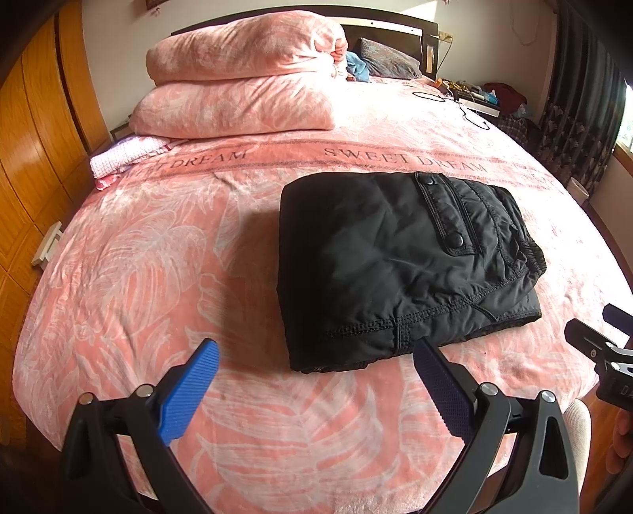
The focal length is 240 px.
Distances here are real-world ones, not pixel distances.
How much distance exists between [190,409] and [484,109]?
214.9 centimetres

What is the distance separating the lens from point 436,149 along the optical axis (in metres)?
0.518

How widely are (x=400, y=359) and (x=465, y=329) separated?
79mm

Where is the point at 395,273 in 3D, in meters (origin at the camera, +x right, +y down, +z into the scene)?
(0.071, 0.003, 0.210)

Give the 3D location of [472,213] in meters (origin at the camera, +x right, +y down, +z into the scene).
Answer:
(0.185, -0.067, 0.241)

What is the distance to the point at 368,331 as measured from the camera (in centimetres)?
17.7

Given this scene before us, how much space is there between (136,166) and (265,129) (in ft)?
1.320

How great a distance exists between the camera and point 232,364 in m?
0.231

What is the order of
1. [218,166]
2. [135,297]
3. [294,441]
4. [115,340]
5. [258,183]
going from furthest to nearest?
1. [218,166]
2. [258,183]
3. [135,297]
4. [115,340]
5. [294,441]

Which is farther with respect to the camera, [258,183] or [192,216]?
[258,183]

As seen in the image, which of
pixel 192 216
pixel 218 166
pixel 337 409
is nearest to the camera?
pixel 337 409

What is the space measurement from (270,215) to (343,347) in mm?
247

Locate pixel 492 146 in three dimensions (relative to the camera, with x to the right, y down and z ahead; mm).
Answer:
(595, -414, 581)

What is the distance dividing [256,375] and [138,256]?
0.274 m

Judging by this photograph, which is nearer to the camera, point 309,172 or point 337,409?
point 337,409

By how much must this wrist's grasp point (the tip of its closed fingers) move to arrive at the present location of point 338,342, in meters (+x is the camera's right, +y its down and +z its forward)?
(0.017, 0.020, 0.047)

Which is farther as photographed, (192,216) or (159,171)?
(159,171)

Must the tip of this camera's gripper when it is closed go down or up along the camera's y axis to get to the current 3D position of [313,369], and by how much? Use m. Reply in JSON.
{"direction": "down", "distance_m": 0.050}

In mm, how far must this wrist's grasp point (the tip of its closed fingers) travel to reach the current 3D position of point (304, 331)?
63

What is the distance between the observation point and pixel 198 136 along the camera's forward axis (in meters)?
0.543

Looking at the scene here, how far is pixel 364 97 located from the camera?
2.631ft

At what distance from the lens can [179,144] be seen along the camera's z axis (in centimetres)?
56.9

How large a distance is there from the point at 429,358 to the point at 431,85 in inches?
67.64

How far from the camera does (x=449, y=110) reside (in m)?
0.790

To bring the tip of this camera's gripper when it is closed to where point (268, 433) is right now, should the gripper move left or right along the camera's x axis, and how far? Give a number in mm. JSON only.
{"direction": "left", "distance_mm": 45}

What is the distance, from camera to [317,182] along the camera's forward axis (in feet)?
0.932

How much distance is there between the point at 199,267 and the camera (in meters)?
0.303
